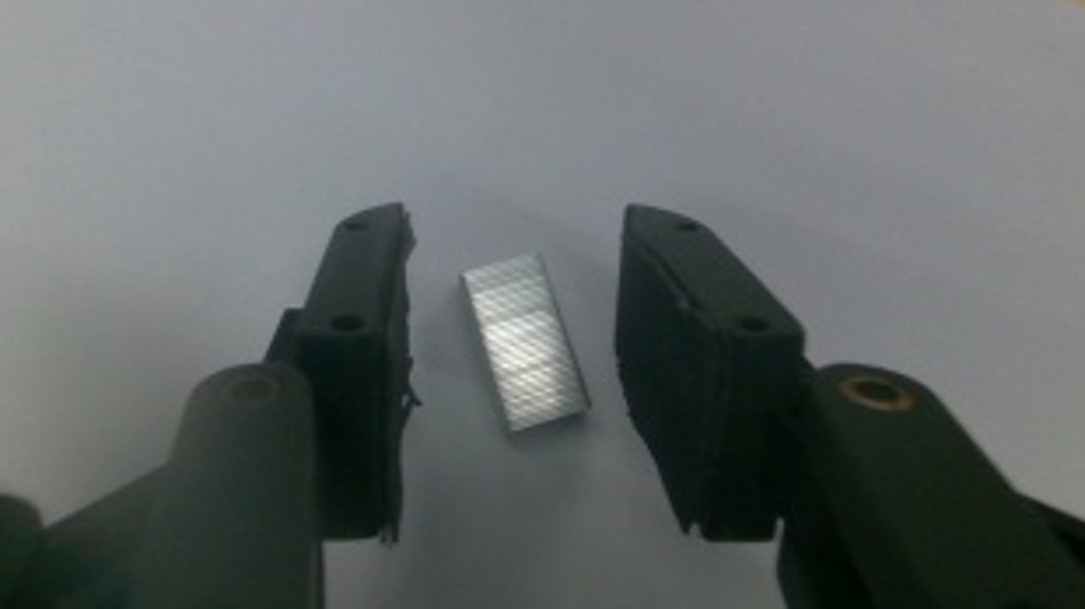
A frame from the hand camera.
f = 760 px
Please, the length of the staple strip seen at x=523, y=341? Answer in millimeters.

about 24 millimeters

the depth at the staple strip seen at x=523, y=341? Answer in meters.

about 0.110 meters

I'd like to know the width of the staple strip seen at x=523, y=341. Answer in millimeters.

about 12 millimeters

